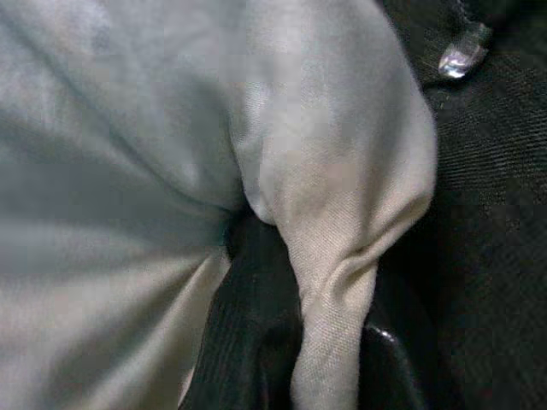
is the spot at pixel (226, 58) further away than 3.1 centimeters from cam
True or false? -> true
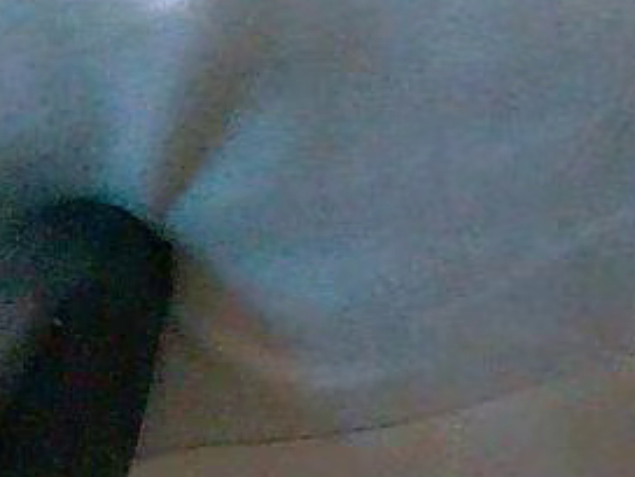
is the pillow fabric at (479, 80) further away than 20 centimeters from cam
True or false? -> false
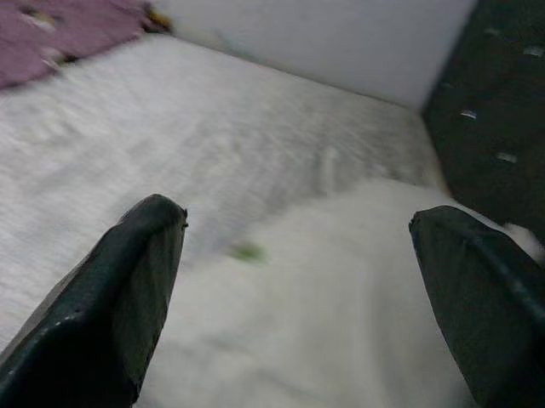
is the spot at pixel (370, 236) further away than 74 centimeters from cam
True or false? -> false
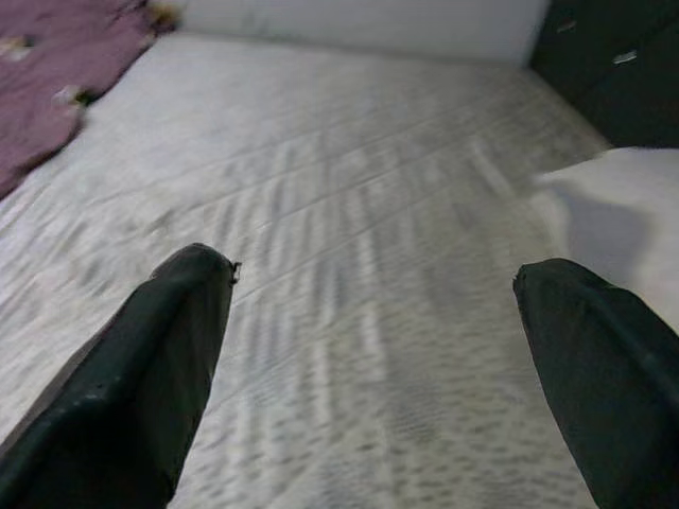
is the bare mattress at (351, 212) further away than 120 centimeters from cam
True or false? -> false
